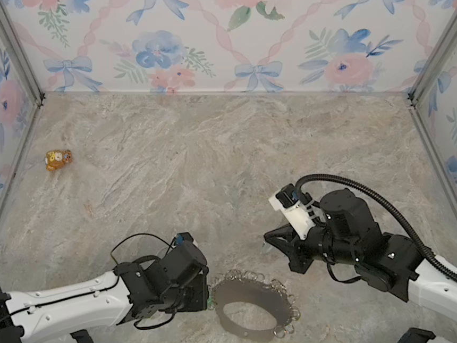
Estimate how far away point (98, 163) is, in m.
1.07
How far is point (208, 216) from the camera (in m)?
0.98
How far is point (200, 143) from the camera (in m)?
1.12
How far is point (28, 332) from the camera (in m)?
0.45
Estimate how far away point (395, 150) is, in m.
1.10
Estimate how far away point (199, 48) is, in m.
1.15
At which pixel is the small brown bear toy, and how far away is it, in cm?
(54, 159), 104.0 cm
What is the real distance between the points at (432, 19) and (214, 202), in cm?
75.7
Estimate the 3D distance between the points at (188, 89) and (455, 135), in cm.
77.4
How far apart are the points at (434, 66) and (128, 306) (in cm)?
107.0
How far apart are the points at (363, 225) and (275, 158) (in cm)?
49.0
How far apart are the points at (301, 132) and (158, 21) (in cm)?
50.9
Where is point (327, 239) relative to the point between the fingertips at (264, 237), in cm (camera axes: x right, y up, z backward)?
8.8, 2.6, 11.6
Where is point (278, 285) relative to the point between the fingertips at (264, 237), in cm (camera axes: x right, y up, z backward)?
4.2, -12.6, -8.0
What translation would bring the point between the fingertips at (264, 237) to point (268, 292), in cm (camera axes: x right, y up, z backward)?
1.9, -14.0, -7.7
